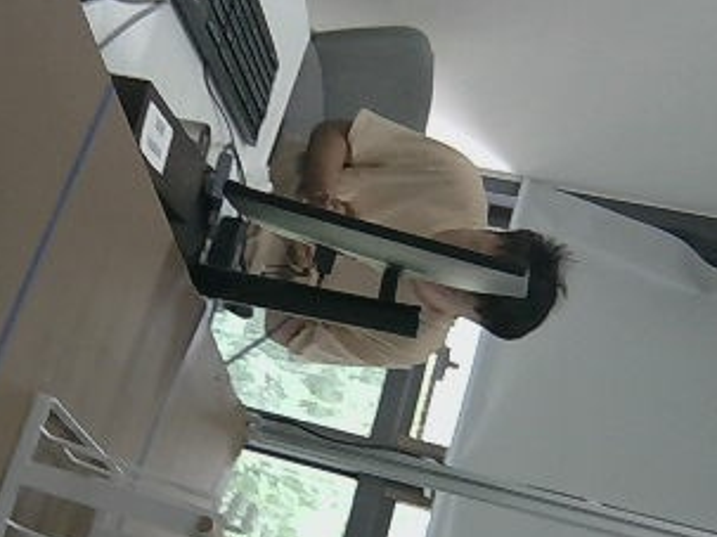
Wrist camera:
Between pixel <150, 27> and pixel <244, 88>, the greater distance from the camera belongs to pixel <244, 88>.
The depth of pixel <145, 400> is 1184 mm.
Measured point to point, pixel <133, 211> and pixel <150, 27> are 304 mm apart.
The straight-line distance between pixel <145, 400> and pixel <244, 195> is 250 mm.
Pixel <699, 533> lies at roughly 1472 mm from the camera.
